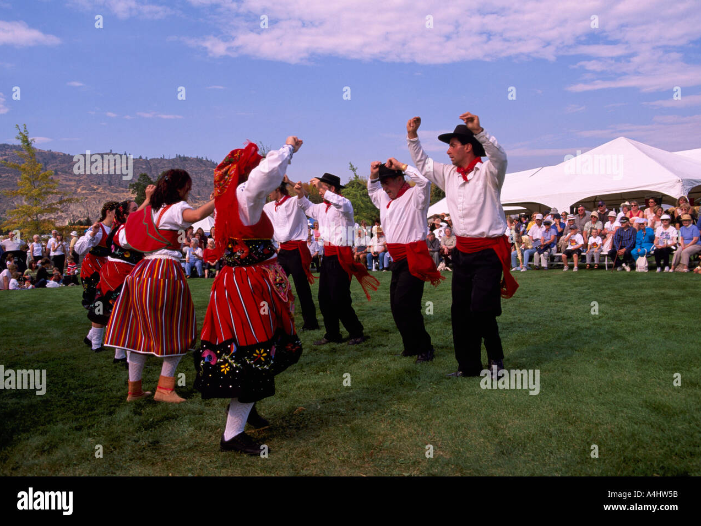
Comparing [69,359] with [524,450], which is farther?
[69,359]

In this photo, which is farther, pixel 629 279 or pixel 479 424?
pixel 629 279

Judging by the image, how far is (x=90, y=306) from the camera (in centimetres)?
661

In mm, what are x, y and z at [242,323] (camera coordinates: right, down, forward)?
(-739, 411, 3410)

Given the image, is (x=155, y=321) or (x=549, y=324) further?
(x=549, y=324)

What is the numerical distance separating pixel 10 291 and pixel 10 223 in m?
30.4

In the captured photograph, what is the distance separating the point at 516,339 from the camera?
626 cm

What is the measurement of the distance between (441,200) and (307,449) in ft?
74.7

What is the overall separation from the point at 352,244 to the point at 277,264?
3.32 m

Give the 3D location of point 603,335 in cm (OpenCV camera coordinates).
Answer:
(314, 89, 620)

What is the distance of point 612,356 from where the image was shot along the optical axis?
524 centimetres

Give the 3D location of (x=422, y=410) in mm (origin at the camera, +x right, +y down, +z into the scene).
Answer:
(581, 1184, 4019)

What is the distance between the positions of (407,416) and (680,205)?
1452cm

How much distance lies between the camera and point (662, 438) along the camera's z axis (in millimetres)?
3268

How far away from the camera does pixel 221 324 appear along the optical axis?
343cm

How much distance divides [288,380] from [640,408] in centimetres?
309

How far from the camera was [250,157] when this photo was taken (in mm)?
3457

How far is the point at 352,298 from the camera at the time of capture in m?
10.8

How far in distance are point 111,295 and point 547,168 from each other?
2076 centimetres

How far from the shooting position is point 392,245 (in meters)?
5.74

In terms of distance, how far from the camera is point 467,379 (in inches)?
186
